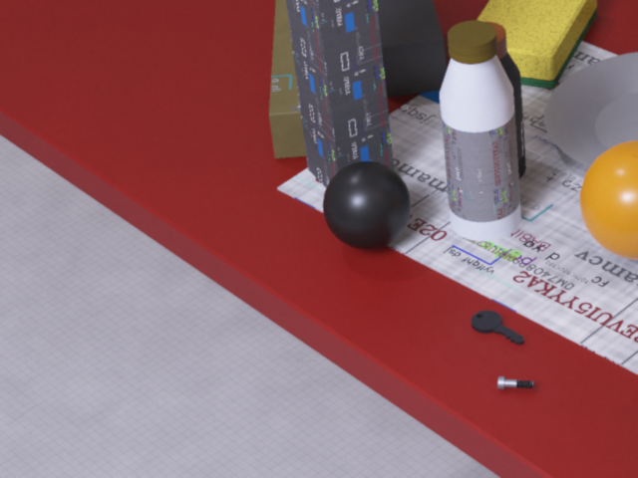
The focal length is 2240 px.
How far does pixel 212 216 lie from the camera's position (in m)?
1.489

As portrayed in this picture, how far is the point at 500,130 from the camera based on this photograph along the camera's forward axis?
138.7 centimetres

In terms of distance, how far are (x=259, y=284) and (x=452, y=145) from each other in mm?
152

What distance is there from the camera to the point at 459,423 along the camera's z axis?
1.307 m

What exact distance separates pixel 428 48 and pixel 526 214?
168 mm

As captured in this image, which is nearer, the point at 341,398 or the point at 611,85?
the point at 611,85

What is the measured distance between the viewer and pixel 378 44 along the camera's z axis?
4.680 ft

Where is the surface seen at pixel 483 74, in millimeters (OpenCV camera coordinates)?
(101, -101, 1368)

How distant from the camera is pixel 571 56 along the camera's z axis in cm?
159.2

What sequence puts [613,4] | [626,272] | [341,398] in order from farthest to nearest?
1. [341,398]
2. [613,4]
3. [626,272]

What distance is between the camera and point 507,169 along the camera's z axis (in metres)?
1.408

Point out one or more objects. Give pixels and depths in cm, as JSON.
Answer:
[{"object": "ball", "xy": [367, 205], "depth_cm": 140.1}, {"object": "key", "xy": [493, 325], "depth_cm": 136.2}]

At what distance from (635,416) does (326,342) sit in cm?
20.8

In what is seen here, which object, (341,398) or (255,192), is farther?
(341,398)

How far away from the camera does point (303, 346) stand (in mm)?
2517

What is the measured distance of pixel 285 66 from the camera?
1.557 meters

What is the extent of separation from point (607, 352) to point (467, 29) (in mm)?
216

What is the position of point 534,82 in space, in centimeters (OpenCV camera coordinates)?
(15.1, -11.0, 156.7)
